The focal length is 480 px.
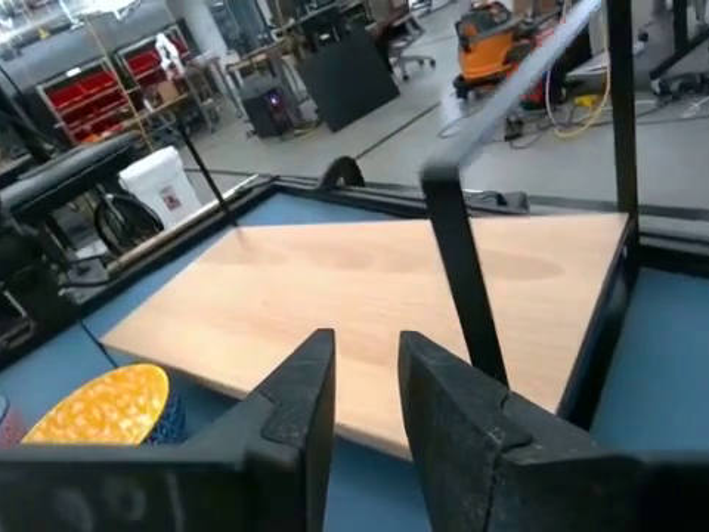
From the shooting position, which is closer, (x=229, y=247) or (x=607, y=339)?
(x=607, y=339)

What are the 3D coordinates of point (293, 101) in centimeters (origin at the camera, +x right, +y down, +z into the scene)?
(-55.2, -147.1, 426.1)

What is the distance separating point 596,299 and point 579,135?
2371 millimetres

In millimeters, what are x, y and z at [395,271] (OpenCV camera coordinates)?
(30, 4, 365)

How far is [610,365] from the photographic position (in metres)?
0.277

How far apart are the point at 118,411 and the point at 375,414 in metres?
0.207

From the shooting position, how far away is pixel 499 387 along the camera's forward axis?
3.03 inches

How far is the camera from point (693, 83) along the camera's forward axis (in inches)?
91.38

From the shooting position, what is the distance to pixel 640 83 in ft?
8.058

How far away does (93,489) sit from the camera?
1.32 inches

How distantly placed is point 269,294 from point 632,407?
266mm

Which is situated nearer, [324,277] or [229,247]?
[324,277]

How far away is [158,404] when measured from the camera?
33.0 cm

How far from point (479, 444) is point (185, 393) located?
1.265 feet

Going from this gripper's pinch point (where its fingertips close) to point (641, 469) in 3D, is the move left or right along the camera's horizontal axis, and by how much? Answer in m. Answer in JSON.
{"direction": "right", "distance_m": 0.018}

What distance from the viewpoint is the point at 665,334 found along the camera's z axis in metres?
0.284

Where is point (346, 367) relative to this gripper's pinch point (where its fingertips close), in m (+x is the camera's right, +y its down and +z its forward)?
(-0.009, 0.043, 0.187)

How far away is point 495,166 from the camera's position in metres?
2.390

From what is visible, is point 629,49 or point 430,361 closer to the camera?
point 430,361

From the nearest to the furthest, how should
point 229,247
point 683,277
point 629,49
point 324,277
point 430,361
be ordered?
1. point 430,361
2. point 629,49
3. point 683,277
4. point 324,277
5. point 229,247

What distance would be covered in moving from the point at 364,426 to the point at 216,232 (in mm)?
532

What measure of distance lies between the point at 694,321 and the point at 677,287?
30mm

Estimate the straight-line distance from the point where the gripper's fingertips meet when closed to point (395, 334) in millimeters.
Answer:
198

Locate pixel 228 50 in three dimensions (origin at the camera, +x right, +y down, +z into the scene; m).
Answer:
(-1.140, -1.935, 4.247)

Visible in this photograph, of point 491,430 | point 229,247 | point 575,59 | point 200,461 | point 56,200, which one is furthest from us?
point 575,59

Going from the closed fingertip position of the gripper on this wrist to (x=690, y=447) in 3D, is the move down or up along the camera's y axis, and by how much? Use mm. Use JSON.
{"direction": "down", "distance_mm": 66}

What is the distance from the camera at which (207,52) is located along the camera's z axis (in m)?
4.239
